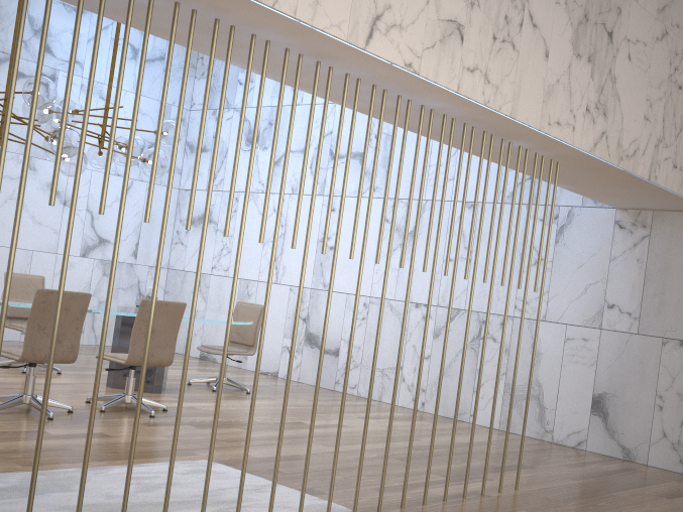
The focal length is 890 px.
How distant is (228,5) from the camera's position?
159 inches

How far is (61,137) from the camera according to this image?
3523 millimetres

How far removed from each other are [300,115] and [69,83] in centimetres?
893

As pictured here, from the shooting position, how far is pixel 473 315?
10.3 metres

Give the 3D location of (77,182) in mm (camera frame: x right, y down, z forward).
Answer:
(-1077, -298, 3594)

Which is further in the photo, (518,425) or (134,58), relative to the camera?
(134,58)

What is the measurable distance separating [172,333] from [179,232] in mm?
6178

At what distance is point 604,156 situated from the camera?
671 cm

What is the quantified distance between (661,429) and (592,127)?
12.1 ft

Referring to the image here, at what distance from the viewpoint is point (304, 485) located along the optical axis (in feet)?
15.8

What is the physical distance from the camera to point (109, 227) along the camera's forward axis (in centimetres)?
1289

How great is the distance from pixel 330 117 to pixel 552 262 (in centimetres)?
382

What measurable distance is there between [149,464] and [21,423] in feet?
4.39

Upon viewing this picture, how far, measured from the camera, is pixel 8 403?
676 cm

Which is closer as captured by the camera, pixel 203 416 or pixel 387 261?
pixel 387 261

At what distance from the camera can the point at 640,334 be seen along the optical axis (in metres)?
9.06

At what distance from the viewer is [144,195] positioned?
13339mm

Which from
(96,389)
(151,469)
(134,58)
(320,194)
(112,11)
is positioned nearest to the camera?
(96,389)

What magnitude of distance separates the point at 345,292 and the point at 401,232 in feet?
3.65

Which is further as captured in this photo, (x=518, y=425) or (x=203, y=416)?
(x=518, y=425)

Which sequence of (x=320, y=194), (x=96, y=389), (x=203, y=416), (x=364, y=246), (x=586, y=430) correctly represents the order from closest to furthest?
(x=96, y=389), (x=364, y=246), (x=203, y=416), (x=586, y=430), (x=320, y=194)

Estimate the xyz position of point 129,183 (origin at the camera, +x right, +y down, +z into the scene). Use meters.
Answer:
(-3.14, -1.07, 13.11)

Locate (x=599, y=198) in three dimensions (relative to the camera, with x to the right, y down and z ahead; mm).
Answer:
(2476, -558, 8756)
